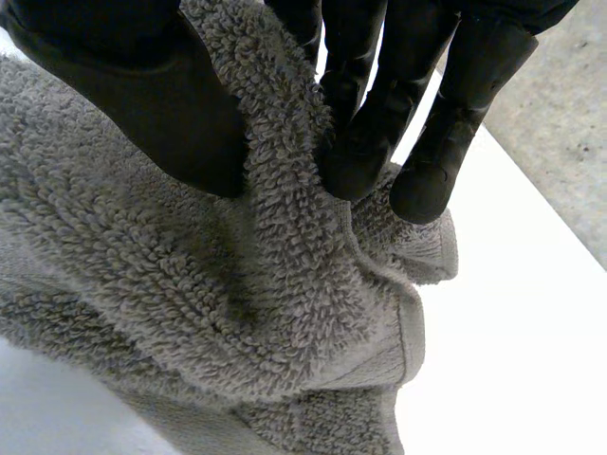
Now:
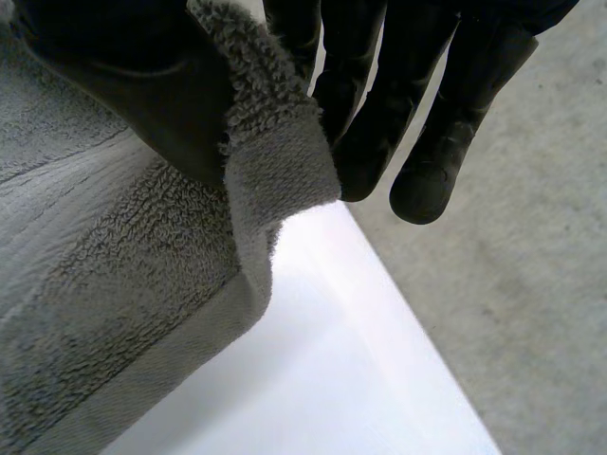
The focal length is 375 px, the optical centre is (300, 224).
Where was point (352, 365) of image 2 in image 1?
[567, 333]
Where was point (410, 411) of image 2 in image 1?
out of view
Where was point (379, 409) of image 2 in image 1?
out of view
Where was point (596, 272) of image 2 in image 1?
out of view
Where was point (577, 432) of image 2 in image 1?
out of view
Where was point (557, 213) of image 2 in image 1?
out of view
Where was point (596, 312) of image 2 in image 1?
out of view
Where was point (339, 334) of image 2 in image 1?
[543, 294]
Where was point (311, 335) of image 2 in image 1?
[516, 294]
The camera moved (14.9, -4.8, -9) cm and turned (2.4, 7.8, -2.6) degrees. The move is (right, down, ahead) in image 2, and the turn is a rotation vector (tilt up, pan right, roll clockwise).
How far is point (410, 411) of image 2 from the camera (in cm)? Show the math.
Match in image 1: out of view, so can't triangulate
Depth by eye ≈ 51.6 cm
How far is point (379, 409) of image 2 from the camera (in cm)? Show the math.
Match in image 1: out of view, so can't triangulate
Depth by eye ≈ 49.1 cm
